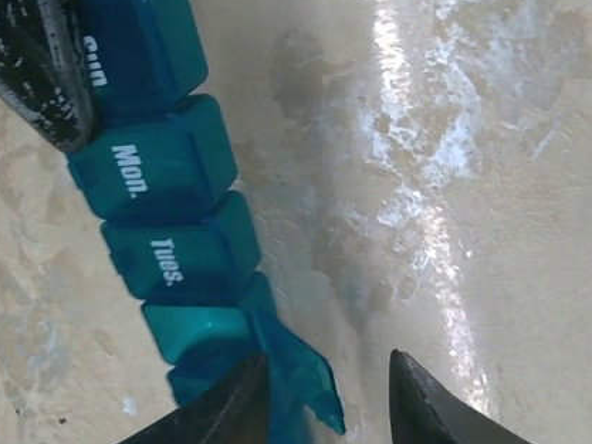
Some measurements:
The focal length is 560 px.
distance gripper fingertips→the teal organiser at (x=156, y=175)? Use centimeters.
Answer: 6.7 cm
